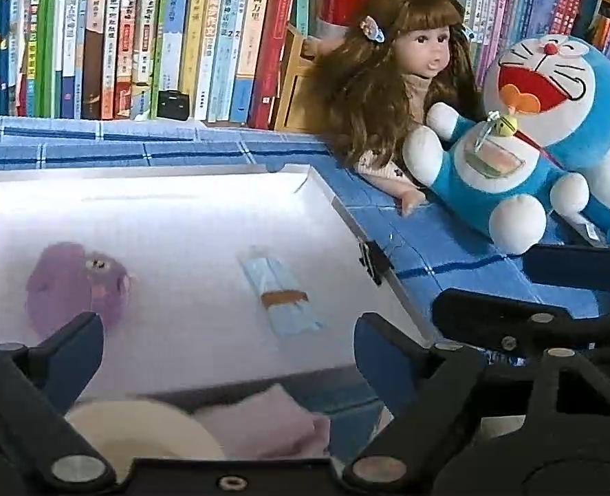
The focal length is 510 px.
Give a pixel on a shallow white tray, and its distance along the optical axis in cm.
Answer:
(153, 173), 42.8 cm

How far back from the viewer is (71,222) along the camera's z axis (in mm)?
386

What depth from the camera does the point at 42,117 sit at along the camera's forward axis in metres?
0.507

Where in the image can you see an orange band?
(282, 299)

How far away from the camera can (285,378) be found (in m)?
0.326

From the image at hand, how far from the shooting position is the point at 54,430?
66 millimetres

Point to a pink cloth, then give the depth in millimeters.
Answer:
(269, 423), 225 millimeters

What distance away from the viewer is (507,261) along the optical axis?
1.654ft

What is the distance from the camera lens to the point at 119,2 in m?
0.474

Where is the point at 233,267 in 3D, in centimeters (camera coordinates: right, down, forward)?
(-5.5, 1.5, 39.4)

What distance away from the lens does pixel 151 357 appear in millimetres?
310

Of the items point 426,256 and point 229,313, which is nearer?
point 229,313

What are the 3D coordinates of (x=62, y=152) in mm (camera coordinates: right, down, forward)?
(-244, -94, 472)

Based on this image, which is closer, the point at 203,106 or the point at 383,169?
the point at 383,169

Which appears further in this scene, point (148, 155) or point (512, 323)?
point (148, 155)

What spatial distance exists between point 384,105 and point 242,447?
41.0cm

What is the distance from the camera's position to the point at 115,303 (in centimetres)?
31.1

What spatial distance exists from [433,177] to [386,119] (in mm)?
79

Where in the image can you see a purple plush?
(77, 282)

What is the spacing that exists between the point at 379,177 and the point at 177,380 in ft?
1.083

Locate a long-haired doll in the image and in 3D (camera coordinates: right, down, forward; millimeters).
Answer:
(400, 65), at (108, -194, 528)

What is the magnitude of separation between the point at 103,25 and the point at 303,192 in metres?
0.282
